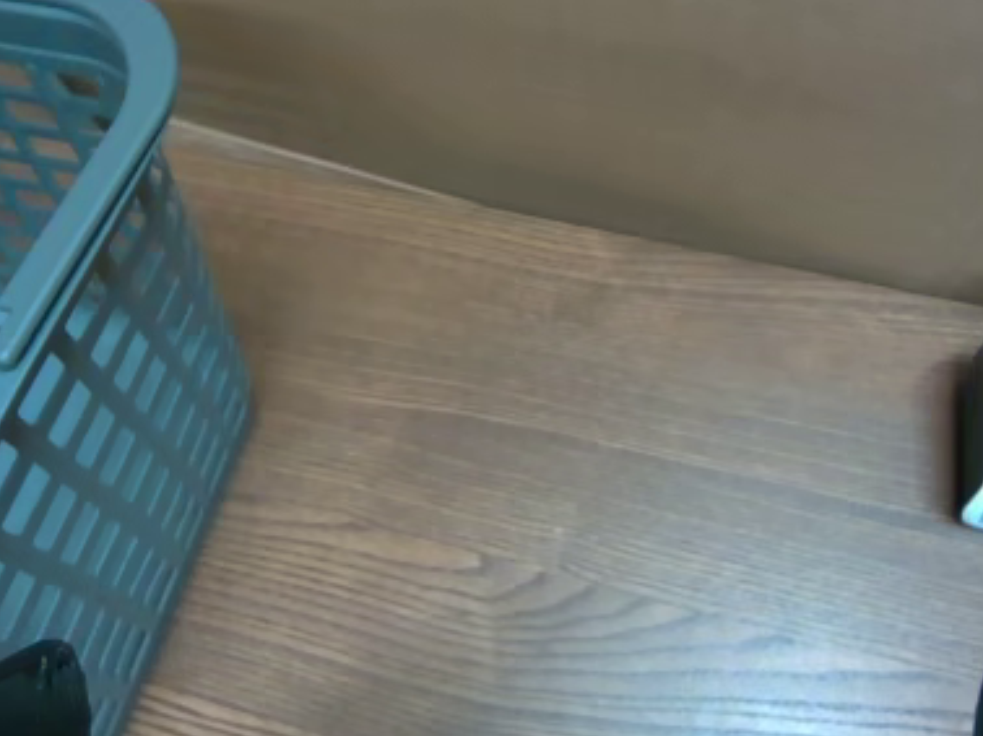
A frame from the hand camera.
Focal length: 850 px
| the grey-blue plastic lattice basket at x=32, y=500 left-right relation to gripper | left |
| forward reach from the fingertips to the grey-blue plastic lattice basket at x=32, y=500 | 7.7 inches |
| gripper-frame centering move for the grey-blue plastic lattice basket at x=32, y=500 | 7.3 inches left, 4.2 inches down |
